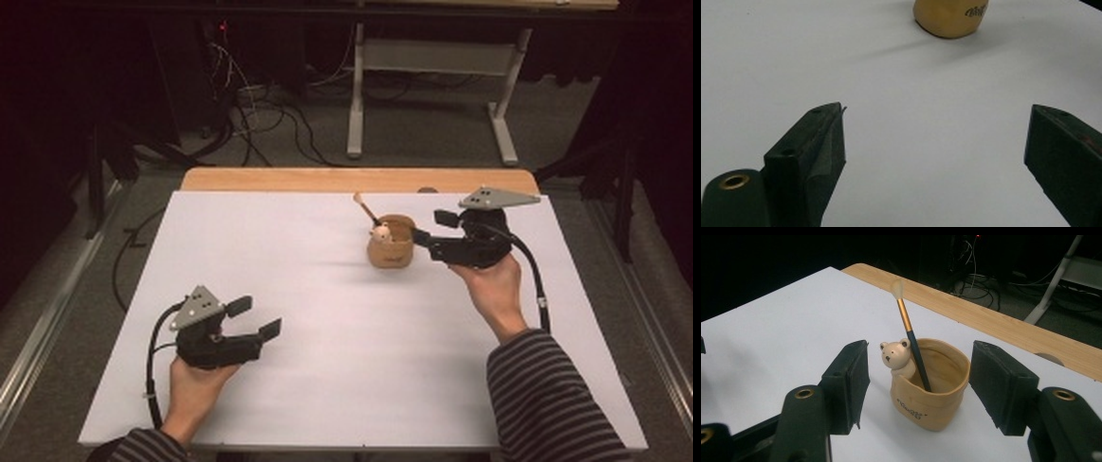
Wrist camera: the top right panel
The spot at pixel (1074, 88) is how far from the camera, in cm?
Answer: 29.3 centimeters
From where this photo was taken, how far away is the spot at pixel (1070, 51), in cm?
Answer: 35.3 centimeters
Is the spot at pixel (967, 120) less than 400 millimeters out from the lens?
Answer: yes
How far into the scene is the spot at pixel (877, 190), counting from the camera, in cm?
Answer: 17.1 centimeters
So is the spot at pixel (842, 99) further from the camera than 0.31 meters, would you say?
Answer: no
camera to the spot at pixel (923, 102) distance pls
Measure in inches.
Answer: 9.3 inches
